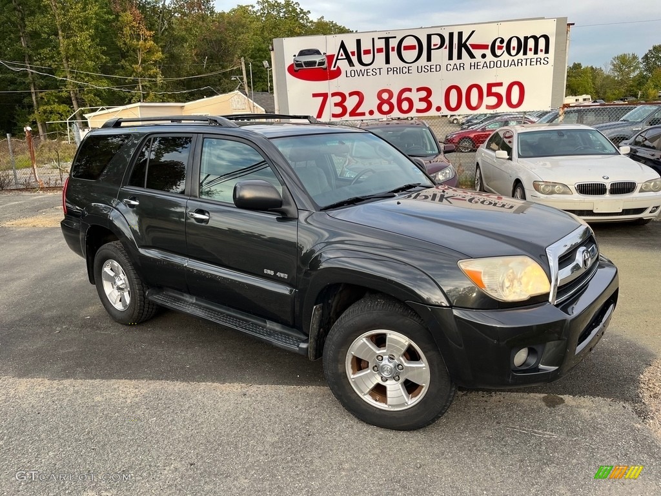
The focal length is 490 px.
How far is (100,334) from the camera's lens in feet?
14.6

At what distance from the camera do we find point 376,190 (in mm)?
3584

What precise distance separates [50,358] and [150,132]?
205cm

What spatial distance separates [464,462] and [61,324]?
392 centimetres

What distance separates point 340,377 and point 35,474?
5.63ft

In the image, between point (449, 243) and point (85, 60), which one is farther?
point (85, 60)

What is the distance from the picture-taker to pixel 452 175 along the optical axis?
26.5 feet

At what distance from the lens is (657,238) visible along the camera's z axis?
269 inches

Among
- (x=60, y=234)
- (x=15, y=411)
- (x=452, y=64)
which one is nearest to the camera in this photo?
(x=15, y=411)

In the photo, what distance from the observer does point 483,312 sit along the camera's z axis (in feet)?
8.11

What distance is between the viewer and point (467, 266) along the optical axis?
8.26 ft

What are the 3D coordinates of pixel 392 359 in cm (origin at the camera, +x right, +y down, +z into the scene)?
(35, 63, 280)

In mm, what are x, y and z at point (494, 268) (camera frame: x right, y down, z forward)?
(834, 107, 2518)

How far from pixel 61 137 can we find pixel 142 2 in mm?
22578

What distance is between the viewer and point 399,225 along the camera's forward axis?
286 cm

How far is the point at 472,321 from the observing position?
2459 millimetres

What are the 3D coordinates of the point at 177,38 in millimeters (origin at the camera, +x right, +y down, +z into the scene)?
(-17696, -24179, 57031)

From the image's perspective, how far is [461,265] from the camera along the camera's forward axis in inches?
99.3

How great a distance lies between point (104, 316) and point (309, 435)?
296cm

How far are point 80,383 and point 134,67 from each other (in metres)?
51.9

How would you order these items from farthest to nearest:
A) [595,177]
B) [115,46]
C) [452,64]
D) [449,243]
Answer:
[115,46] → [452,64] → [595,177] → [449,243]

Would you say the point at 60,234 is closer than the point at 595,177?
No

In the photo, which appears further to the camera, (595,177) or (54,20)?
(54,20)
